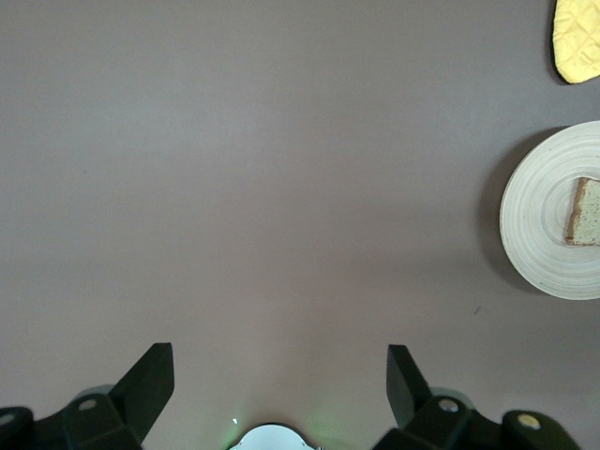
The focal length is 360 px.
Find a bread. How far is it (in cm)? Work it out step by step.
Pixel: (584, 222)
Endpoints: (582, 177), (582, 245)
Size in the image = 245 - 177 = 68 px
Actual size ≈ 11.7 cm
Depth = focal length · actual size / size in the image = 360 · 11.7 / 68 = 61.9 cm
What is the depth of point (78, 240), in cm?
65.8
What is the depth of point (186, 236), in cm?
65.4
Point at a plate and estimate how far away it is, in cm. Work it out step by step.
Pixel: (536, 208)
Endpoints: (549, 137), (549, 293)
Size in the image = 293 - 137 = 156 px
Actual size ≈ 26.7 cm
Depth = focal length · actual size / size in the image = 360 · 26.7 / 156 = 61.6 cm
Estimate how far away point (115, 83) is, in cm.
60.7
